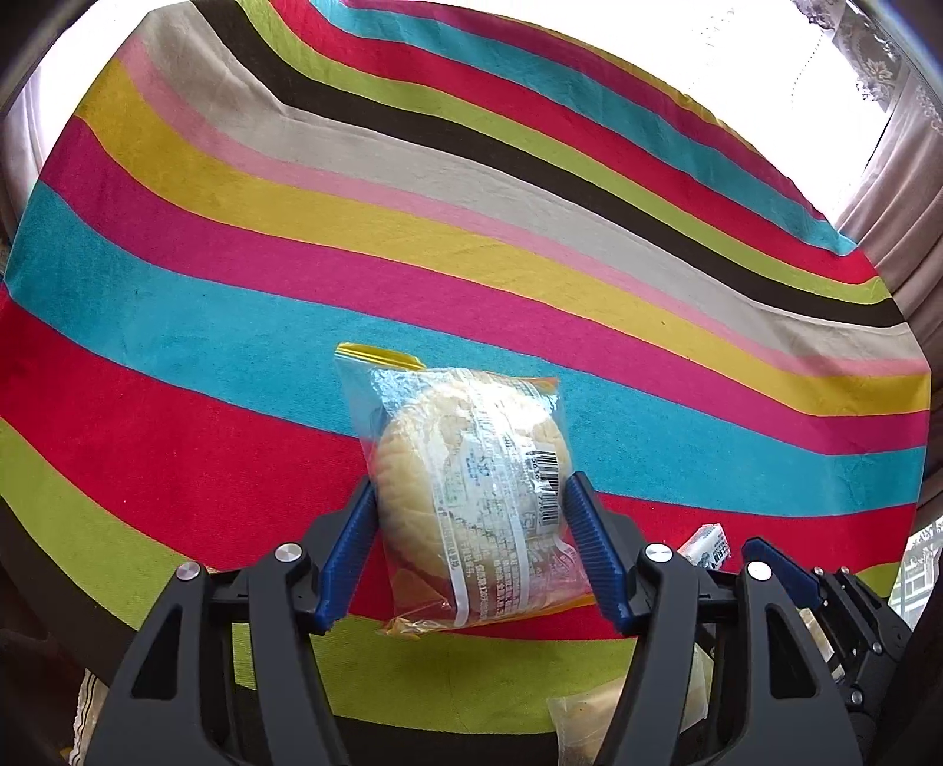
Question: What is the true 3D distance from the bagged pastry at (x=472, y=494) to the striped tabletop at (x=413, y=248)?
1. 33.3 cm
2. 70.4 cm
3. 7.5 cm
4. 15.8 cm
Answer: 4.

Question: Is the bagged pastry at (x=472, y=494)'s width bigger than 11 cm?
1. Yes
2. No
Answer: 2.

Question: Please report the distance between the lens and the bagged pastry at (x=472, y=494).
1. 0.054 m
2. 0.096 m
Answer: 2.

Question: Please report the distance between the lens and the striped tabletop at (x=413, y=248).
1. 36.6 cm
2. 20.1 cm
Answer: 2.

